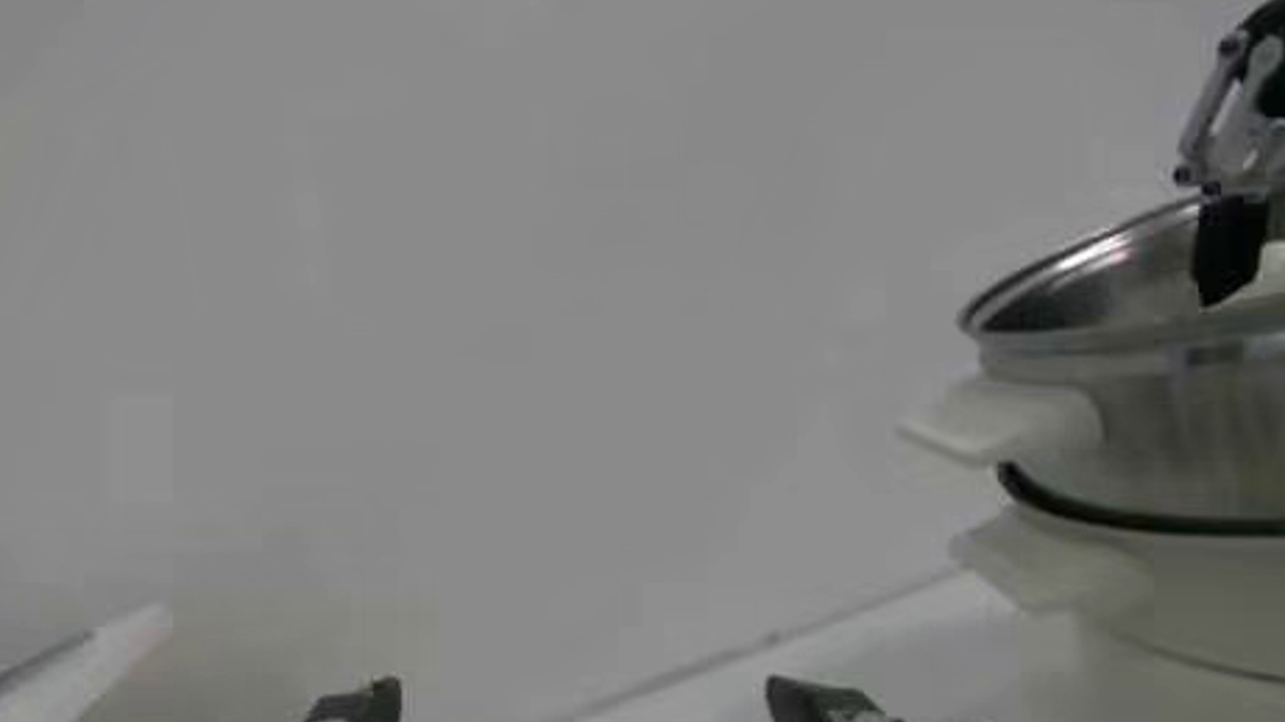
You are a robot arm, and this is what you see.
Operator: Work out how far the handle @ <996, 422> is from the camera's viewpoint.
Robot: 32.4 cm
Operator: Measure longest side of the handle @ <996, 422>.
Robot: 7.3 cm
